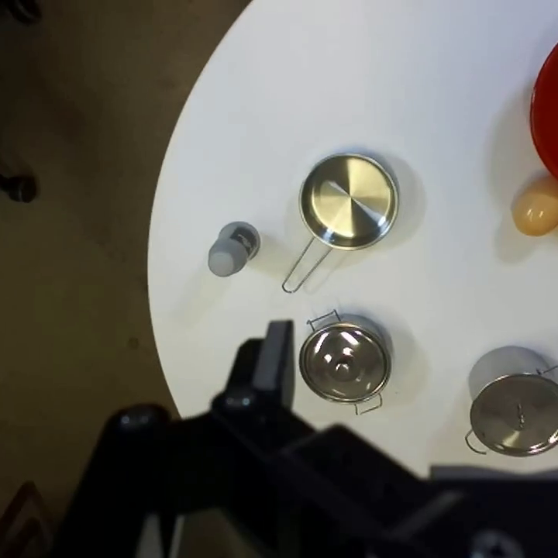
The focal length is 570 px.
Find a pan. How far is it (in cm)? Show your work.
Pixel: (349, 202)
Opposite edges: (302, 219), (384, 236)
Apparent size = √((384 - 302)² + (236 - 219)²) = 84 px
Actual size ≈ 8.6 cm
Distance = focal length × actual size / apparent size = 570 × 8.6 / 84 = 58.4 cm
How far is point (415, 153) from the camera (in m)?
0.56
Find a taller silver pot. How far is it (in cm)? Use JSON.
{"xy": [521, 415], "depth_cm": 53.0}
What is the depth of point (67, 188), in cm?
145.4
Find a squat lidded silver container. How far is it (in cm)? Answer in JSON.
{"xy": [346, 363], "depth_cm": 61.8}
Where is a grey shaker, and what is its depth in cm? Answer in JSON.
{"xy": [232, 249], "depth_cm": 55.9}
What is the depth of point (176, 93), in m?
1.33
